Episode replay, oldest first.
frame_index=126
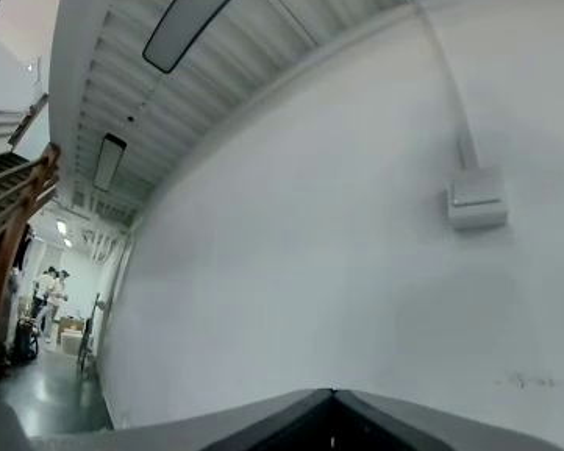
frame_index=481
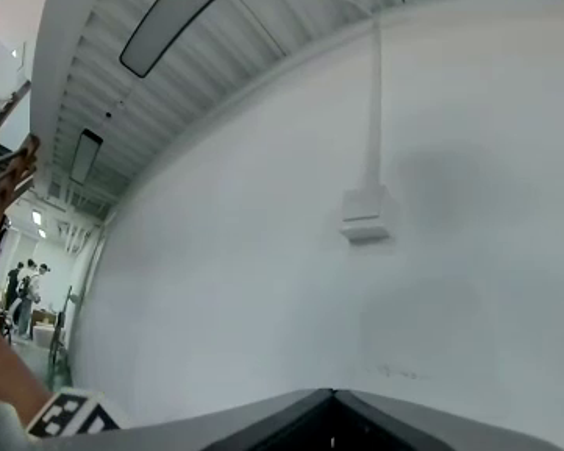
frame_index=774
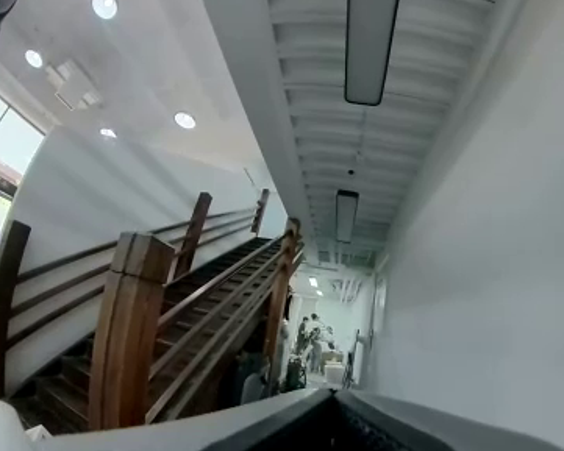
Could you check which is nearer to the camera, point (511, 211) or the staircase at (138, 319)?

point (511, 211)

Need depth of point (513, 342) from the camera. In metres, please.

0.415

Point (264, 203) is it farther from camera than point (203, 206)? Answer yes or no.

yes

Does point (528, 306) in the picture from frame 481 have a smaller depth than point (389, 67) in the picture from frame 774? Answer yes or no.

yes

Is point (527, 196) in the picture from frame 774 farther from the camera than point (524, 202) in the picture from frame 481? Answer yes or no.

yes

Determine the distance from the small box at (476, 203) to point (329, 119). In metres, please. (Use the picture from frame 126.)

0.566

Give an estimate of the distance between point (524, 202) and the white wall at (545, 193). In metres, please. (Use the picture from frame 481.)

0.042

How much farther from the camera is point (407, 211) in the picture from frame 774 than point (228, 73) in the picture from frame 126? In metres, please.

0.677

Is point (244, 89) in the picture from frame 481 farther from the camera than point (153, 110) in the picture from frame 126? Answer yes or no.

no

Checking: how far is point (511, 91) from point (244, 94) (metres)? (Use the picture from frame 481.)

1.333

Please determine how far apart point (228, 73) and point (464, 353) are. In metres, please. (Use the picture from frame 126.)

1.884

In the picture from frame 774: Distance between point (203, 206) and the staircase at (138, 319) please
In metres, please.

3.127

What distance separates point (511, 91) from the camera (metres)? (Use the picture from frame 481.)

0.333

